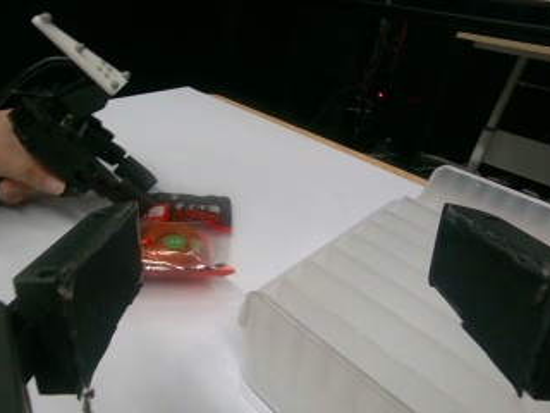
Query: farther from camera: the point at [131, 307] than the point at [368, 92]? (Y/N)
Result: N
Query: I want to know how far the point at [296, 258] is from the camera. Round it.
Result: around 0.3 m
Query: Find the depth of the point at [296, 121]. Round it.
Result: around 1.9 m
